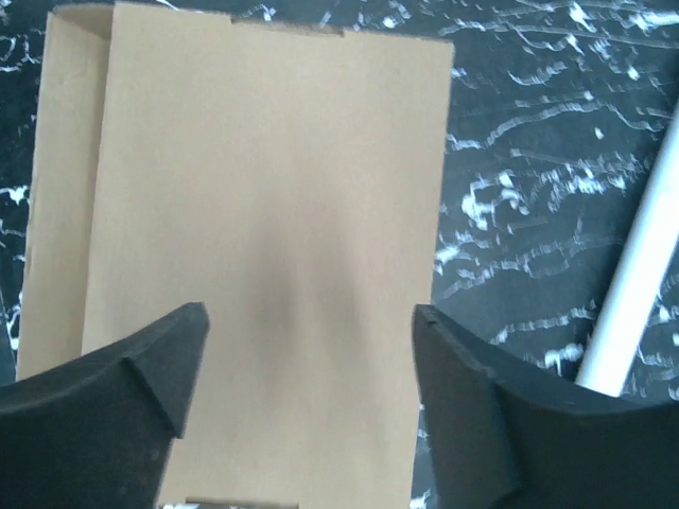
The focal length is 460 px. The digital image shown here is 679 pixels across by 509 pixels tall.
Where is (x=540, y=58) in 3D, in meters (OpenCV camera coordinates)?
(0.137, -0.134, 0.317)

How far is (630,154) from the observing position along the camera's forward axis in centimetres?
32.2

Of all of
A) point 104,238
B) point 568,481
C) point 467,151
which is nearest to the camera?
point 568,481

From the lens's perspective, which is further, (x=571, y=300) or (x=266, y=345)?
(x=571, y=300)

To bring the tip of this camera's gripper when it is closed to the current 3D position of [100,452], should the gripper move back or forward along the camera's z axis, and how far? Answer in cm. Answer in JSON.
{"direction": "back", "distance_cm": 6.9}

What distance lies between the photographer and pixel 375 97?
0.245 m

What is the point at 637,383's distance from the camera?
32.3cm

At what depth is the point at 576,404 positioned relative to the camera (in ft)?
0.210

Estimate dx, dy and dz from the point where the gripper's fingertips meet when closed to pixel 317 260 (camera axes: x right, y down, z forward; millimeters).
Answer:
(-1, -16, 94)

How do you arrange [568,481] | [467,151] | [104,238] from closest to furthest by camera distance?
[568,481] < [104,238] < [467,151]

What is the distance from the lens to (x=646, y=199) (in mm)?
308

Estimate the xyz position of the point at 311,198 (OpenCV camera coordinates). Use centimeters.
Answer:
(-1.5, -2.9, 24.2)

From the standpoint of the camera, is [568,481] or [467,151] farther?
[467,151]

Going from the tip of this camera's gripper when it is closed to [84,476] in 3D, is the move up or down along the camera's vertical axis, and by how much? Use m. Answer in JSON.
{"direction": "down", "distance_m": 0.018}

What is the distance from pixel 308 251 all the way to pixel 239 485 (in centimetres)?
12.8

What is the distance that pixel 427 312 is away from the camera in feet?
0.444

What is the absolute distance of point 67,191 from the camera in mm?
248

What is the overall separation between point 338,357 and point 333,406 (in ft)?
0.086

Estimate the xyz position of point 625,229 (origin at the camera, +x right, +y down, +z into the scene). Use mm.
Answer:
(199, -17, 322)

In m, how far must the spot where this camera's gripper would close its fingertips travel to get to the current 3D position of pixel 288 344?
0.098

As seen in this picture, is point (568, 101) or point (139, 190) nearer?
point (139, 190)

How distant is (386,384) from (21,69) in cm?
30.1

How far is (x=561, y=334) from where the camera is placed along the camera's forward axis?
31.9 cm

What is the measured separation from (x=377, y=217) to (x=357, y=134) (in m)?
0.046

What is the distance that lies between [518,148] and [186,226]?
0.734ft

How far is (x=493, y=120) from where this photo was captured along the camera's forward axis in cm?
31.4

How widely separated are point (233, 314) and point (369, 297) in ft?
0.236
